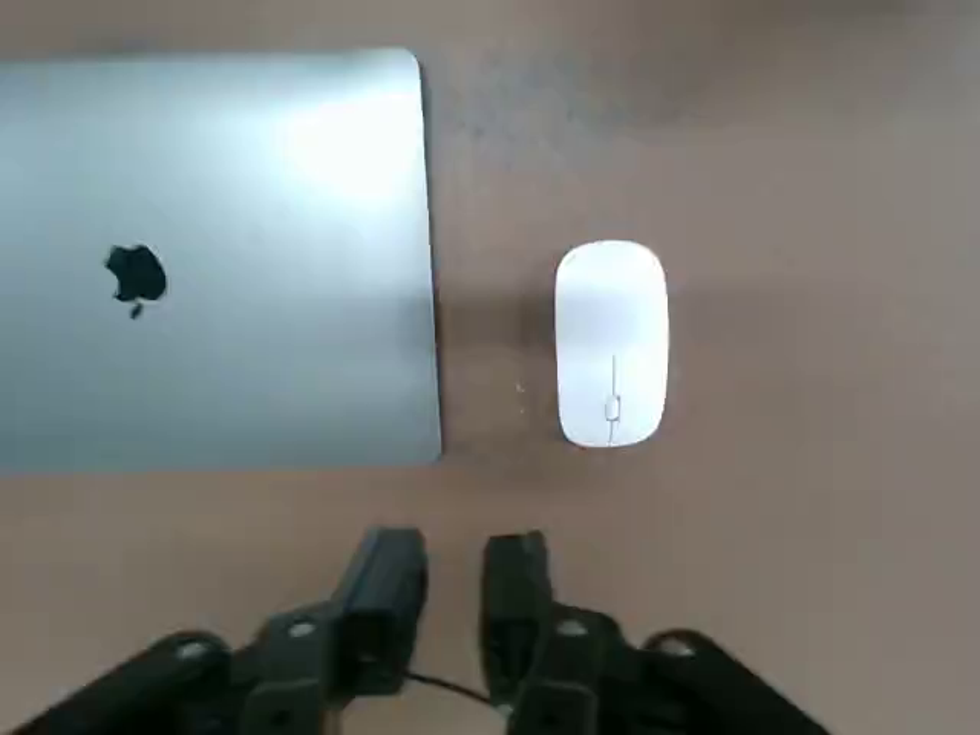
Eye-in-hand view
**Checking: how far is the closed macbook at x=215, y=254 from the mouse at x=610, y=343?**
About 20.9 centimetres.

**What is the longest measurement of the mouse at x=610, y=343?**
About 11.1 centimetres.

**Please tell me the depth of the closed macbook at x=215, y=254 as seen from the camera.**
About 30.2 centimetres.

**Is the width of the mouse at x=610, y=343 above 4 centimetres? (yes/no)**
Yes.

